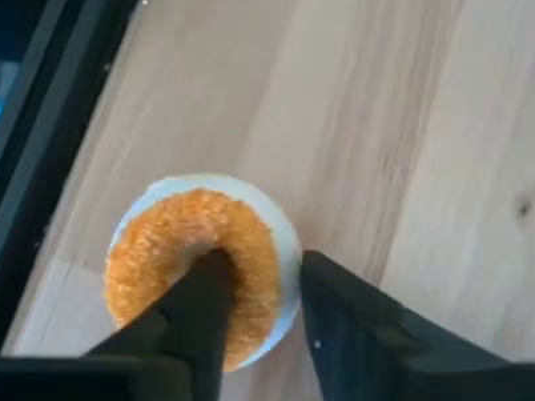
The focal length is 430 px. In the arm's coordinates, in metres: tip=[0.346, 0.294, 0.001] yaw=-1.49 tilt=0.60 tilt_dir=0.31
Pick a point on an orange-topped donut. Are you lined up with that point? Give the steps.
Orange-topped donut: at (151, 249)
Going straight down, the gripper lands at: (269, 280)
Error right in the image ≈ -0.026 m
Error up in the image ≈ 0.006 m
Image right, in the arm's axes = (cos(yaw), sin(yaw)) = (cos(-1.49), sin(-1.49)) = (0.081, -0.997)
Image up, in the arm's axes = (-sin(yaw), cos(yaw)) = (0.997, 0.081)
Move = error right × image right + error up × image up = -0.026 × (0.081, -0.997) + 0.006 × (0.997, 0.081) = (0.004, 0.026) m
Target = tip + move = (0.346, 0.294) + (0.004, 0.026) = (0.350, 0.320) m
Length of the move = √(0.004² + 0.026²) = 0.026 m
Lined up (within 0.02 m)? 0.026 ≥ 0.02, so no
